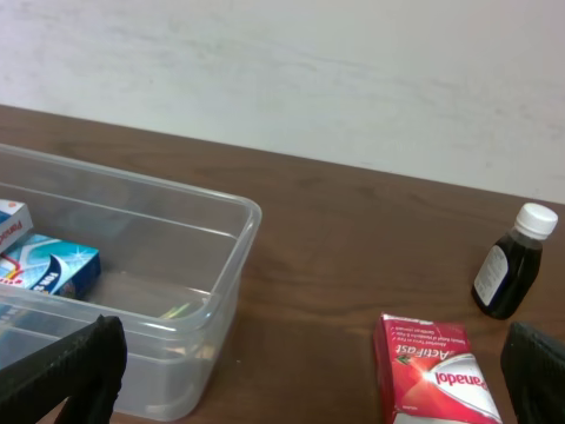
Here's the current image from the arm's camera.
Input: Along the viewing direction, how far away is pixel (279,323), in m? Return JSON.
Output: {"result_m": 0.319}
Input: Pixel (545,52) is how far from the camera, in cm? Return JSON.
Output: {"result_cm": 49.6}
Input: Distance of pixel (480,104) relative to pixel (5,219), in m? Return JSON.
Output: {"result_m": 0.576}
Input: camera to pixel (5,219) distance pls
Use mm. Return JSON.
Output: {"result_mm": 291}
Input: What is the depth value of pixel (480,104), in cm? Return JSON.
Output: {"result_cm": 53.9}
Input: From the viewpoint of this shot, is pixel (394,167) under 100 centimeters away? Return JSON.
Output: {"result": true}
